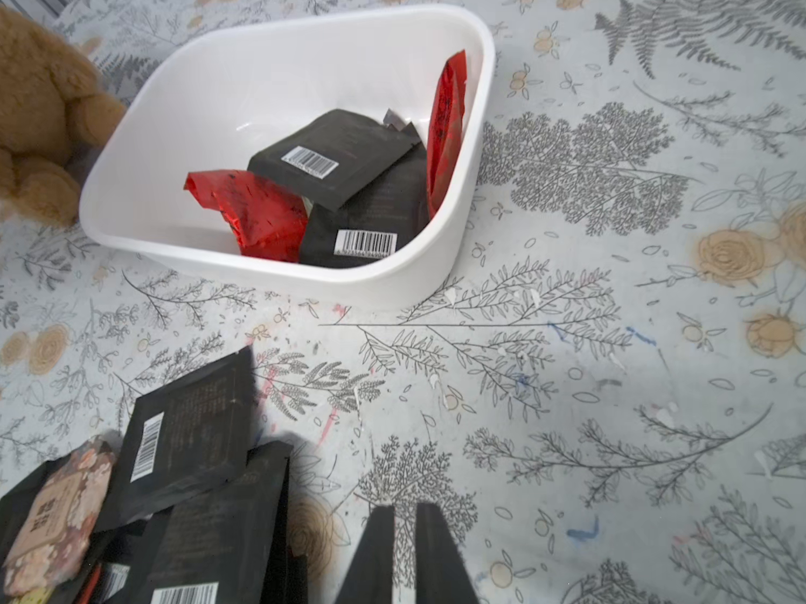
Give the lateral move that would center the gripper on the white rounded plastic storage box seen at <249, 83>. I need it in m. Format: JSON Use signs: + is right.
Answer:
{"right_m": -0.121}
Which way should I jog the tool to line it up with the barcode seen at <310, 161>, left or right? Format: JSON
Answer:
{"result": "left"}
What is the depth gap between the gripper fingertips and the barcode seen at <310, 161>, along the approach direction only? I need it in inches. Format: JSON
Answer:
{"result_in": 7.1}
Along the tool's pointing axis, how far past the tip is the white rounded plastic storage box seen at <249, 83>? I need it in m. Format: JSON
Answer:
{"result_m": 0.259}
